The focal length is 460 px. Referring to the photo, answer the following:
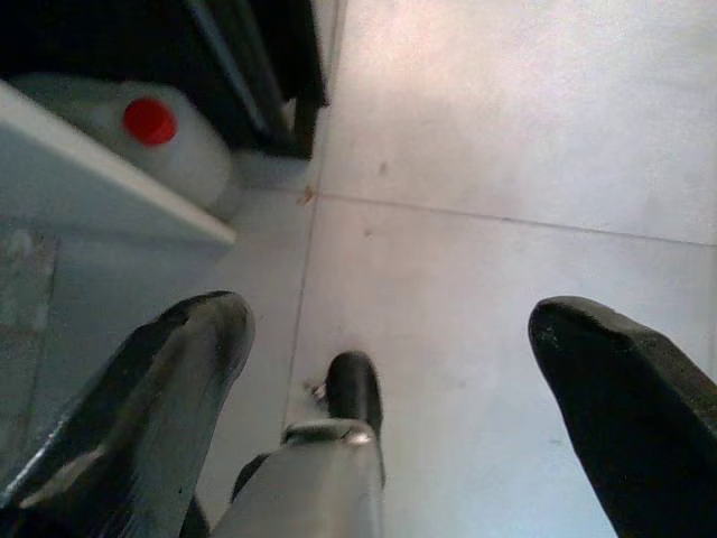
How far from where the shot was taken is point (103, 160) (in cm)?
31.3

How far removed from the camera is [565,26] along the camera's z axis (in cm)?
68.4

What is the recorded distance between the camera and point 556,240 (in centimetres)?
62.0

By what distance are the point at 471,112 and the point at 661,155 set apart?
0.954ft

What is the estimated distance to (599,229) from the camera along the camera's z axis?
64.8 centimetres

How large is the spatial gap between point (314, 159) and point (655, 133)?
511 millimetres

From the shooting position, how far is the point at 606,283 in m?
0.62

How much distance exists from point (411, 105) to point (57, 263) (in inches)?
22.03

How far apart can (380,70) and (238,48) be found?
0.31 meters

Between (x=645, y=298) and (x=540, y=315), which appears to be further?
(x=645, y=298)

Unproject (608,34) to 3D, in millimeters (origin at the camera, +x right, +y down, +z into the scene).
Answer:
(382, -349, 685)

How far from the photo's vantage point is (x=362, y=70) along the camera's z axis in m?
0.67

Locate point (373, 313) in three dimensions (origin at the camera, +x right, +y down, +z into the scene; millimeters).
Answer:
(22, 67, 626)

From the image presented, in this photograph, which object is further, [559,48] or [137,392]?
[559,48]

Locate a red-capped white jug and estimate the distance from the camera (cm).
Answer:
(151, 129), 43.0 cm

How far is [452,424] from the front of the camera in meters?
0.62

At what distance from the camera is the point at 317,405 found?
24.51 inches

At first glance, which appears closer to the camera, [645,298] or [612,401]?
[612,401]
